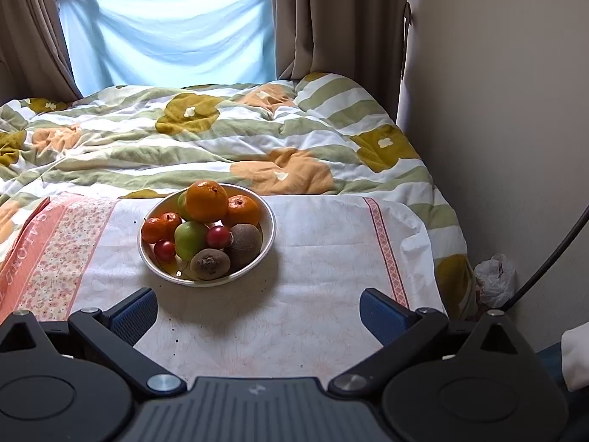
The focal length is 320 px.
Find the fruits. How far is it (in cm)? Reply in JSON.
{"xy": [201, 229], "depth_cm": 41.6}
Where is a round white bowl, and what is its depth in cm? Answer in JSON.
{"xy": [267, 226], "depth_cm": 45.4}
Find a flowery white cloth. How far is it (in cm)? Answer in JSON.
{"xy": [320, 251], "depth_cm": 44.9}
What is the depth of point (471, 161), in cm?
86.1
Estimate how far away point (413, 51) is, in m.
1.144
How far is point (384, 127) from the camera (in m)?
1.005
